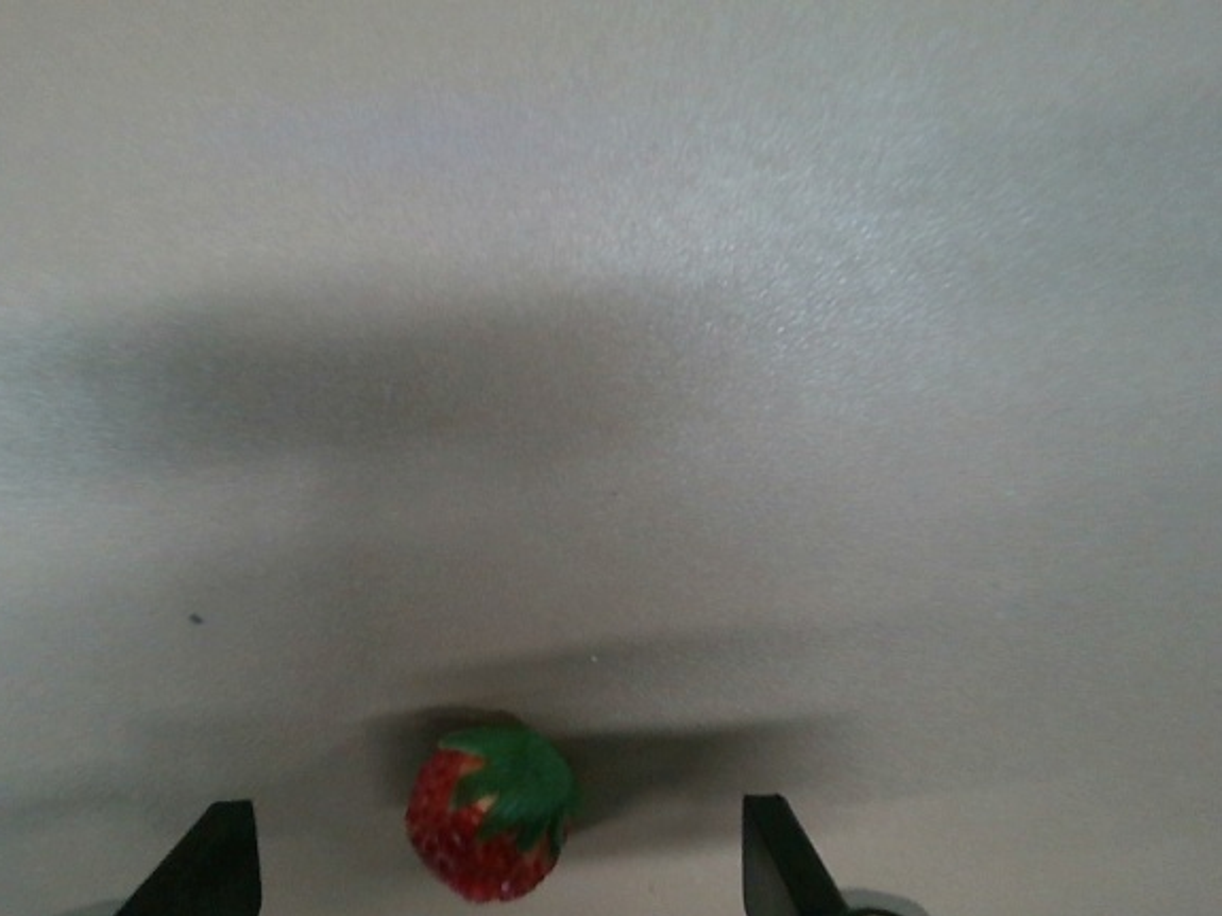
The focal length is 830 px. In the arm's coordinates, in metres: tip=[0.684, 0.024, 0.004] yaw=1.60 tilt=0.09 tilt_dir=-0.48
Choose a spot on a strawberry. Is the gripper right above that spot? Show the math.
Strawberry: pixel (496, 791)
Going straight down, the gripper lands at: (501, 812)
Gap right in the picture: about -0.001 m
Gap up in the picture: about 0.008 m
Picture right, in the arm's axes = (cos(yaw), sin(yaw)) = (cos(1.60), sin(1.60)) = (-0.029, 1.000)
Picture up, in the arm's axes = (-sin(yaw), cos(yaw)) = (-1.000, -0.029)
Move = gap right * picture right + gap up * picture up = -0.001 * (-0.029, 1.000) + 0.008 * (-1.000, -0.029) = (-0.008, -0.001) m
New position = tip + move = (0.684, 0.024) + (-0.008, -0.001) = (0.676, 0.023) m
Distance to move = sqrt((-0.008)^2 + (-0.001)^2) = 0.008 m
Lined up (within 0.02 m)? 0.008 < 0.02, so yes
